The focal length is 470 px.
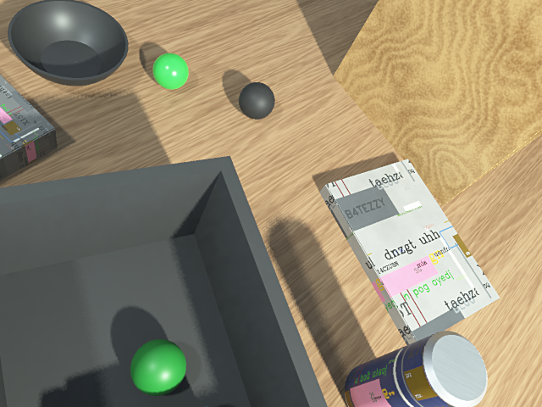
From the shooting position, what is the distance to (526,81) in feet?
1.497

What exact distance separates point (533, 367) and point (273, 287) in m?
0.364

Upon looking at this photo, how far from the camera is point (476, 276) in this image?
1.742ft

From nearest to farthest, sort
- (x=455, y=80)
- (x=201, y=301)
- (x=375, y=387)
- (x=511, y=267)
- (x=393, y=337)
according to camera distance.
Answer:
1. (x=375, y=387)
2. (x=201, y=301)
3. (x=393, y=337)
4. (x=455, y=80)
5. (x=511, y=267)

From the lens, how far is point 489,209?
24.31 inches

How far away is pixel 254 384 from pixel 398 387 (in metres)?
0.114

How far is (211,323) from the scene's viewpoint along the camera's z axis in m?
0.424

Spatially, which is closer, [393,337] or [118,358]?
[118,358]

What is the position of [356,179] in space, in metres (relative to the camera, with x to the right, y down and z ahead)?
(0.100, -0.028, 0.545)

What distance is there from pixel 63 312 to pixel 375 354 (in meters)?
0.292

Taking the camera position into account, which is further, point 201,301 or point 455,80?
point 455,80

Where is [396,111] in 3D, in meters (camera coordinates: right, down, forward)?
(0.158, -0.116, 0.589)

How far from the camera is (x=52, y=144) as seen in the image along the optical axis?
45.2 centimetres

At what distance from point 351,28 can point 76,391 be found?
60.7 centimetres

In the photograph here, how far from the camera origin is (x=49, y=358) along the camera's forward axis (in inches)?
14.54

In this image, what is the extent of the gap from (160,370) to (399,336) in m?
0.252

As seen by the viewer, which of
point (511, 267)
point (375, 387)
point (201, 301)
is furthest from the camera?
point (511, 267)

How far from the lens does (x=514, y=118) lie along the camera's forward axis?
0.479 m

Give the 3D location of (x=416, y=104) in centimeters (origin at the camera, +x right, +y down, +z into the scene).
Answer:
(17.5, -11.9, 56.3)

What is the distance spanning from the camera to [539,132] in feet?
2.360

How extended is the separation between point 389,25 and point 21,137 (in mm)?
412

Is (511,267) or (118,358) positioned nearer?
(118,358)

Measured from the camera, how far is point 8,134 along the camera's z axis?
418 mm
